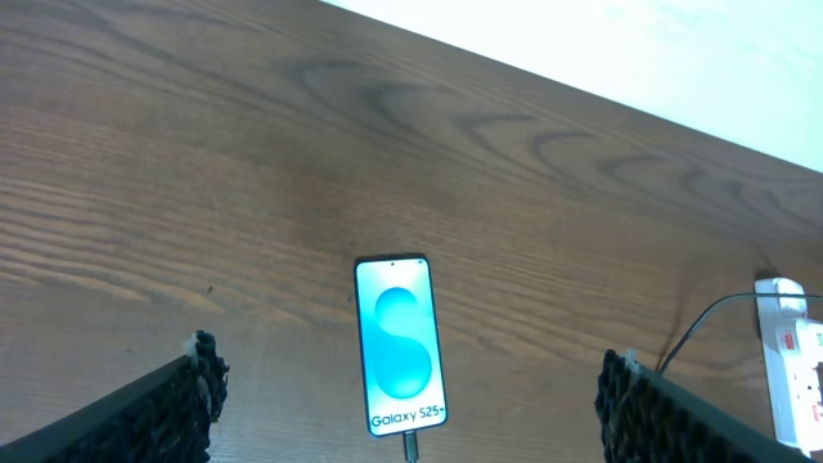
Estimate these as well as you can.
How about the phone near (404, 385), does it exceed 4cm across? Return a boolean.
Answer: True
